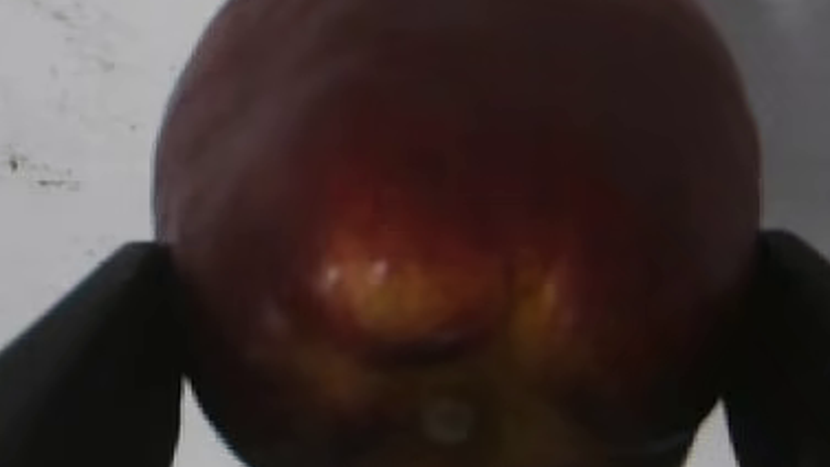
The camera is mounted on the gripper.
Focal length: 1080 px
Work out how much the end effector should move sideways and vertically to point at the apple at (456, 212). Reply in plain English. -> 0.1 centimeters left and 2.5 centimeters up.
